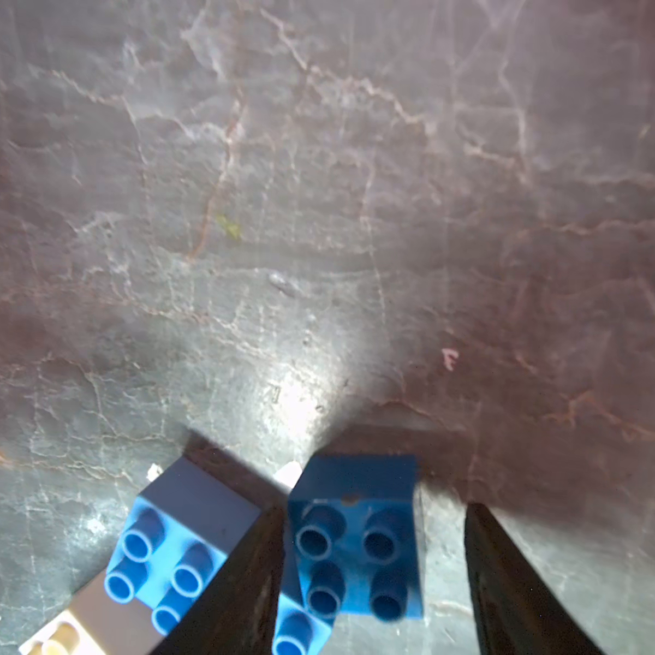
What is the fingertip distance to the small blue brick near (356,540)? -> ~0.6 cm
